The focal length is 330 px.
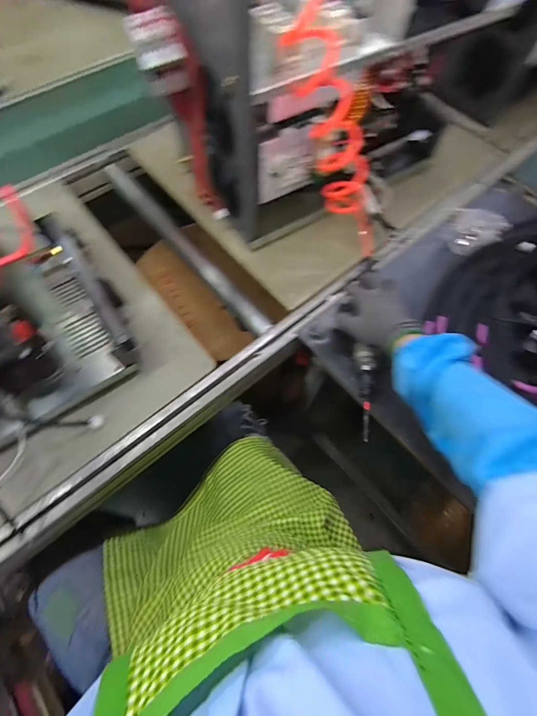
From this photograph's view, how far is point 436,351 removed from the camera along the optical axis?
1.334ft

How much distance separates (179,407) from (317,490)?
11.85 inches

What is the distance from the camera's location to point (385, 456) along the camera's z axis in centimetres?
108.2

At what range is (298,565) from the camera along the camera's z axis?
0.904 feet

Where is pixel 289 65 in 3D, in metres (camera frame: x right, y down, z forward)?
(0.027, -0.387, 0.431)

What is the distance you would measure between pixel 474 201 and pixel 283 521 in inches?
30.35

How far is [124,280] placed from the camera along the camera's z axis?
0.615 meters

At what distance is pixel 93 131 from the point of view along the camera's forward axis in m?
0.963

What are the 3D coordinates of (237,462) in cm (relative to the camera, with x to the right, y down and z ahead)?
(-6.2, 20.8, 64.8)

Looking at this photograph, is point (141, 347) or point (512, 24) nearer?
point (141, 347)

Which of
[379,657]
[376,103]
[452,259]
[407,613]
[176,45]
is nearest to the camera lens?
[379,657]

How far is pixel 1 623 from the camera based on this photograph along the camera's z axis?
0.694m

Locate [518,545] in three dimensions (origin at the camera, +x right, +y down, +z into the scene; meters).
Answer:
(0.186, 0.140, 0.243)

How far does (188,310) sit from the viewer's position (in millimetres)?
822

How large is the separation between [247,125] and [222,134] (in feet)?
0.225

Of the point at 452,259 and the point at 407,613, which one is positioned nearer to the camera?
the point at 407,613

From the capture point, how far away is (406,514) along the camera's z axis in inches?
39.60

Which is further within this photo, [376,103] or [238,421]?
[238,421]

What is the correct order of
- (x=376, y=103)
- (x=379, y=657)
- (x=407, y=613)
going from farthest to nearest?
(x=376, y=103) → (x=407, y=613) → (x=379, y=657)

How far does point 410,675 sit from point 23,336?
0.585m

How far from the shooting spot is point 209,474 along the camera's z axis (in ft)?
2.248

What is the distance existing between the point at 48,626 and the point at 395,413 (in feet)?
2.038

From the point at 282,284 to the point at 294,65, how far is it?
31.3cm
